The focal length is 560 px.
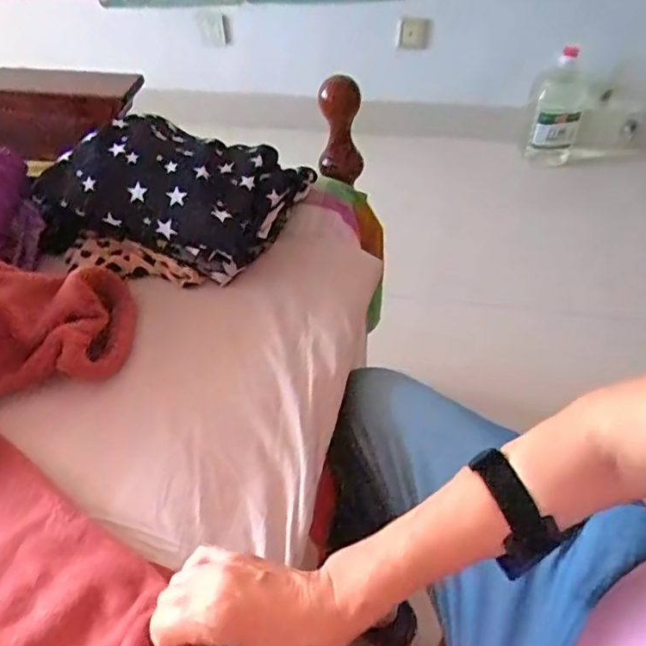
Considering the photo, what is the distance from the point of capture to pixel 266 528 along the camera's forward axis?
0.496m

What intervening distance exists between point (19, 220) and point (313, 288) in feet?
1.142

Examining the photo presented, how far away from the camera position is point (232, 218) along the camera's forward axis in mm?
617

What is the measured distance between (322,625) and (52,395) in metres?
0.366

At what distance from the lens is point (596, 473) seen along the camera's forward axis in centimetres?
34.3

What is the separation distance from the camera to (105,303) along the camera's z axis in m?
0.608

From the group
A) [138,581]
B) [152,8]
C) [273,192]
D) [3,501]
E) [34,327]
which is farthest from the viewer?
[152,8]

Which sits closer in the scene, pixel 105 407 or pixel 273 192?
pixel 105 407

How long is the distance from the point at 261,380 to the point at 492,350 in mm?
1192

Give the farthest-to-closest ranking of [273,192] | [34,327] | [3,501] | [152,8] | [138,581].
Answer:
[152,8] → [273,192] → [34,327] → [3,501] → [138,581]

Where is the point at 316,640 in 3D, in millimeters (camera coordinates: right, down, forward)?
(-4, 199, 352)

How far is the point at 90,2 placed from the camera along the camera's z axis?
165.4cm

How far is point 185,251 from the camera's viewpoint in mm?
638

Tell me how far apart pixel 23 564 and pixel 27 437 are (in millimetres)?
141

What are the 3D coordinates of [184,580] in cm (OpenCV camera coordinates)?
(-9.6, 18.0, 39.1)

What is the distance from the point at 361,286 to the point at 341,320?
0.210 feet

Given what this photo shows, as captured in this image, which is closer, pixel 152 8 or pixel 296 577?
pixel 296 577

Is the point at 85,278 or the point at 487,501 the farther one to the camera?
the point at 85,278

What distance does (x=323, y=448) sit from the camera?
0.545 meters

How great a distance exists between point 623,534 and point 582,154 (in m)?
1.431

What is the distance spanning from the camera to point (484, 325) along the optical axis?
1.527 metres

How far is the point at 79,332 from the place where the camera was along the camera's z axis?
577 millimetres

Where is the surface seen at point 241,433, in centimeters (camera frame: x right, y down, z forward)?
(-8.0, 10.9, 55.0)
